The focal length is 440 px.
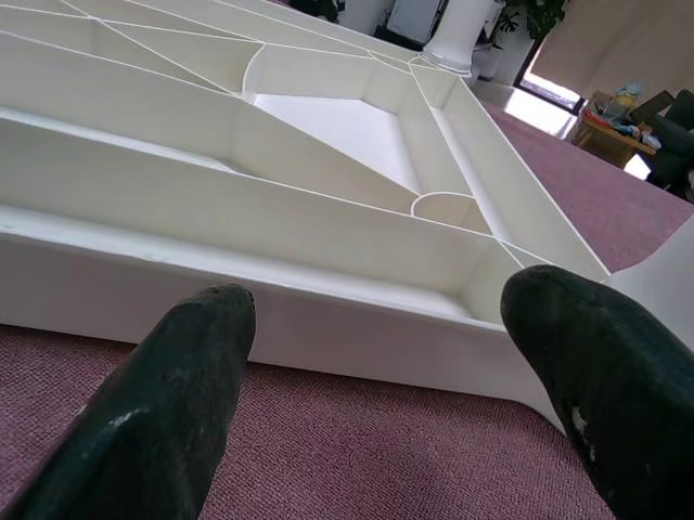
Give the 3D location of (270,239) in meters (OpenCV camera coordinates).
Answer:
(-0.029, -0.005, 0.155)

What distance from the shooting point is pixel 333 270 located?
0.163m

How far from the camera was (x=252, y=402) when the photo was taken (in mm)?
123

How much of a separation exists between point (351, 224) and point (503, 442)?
3.48 inches

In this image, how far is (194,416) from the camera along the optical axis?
65 mm

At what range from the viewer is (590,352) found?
2.82 inches

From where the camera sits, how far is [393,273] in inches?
6.60

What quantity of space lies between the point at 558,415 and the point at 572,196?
13.37 inches

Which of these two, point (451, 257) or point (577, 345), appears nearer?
point (577, 345)

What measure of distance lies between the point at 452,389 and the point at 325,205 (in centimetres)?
7.4

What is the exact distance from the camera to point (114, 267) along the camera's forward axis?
97 millimetres

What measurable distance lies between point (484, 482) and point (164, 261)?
4.28 inches

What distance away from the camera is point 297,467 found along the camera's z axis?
114 millimetres

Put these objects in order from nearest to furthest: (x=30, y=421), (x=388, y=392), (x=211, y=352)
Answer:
(x=211, y=352)
(x=30, y=421)
(x=388, y=392)

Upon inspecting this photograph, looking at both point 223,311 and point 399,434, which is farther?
point 399,434

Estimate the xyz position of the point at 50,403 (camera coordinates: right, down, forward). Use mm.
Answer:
(-73, 36, 104)

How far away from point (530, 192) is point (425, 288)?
3.68 inches

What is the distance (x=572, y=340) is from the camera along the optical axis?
0.076 metres

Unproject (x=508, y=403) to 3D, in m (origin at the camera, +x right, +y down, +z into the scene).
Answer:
(0.056, 0.054, 0.158)

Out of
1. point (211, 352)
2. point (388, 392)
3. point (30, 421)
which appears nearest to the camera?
point (211, 352)

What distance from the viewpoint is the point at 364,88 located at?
327mm

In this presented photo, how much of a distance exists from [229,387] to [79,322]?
0.055m

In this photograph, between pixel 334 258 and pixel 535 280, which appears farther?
pixel 334 258
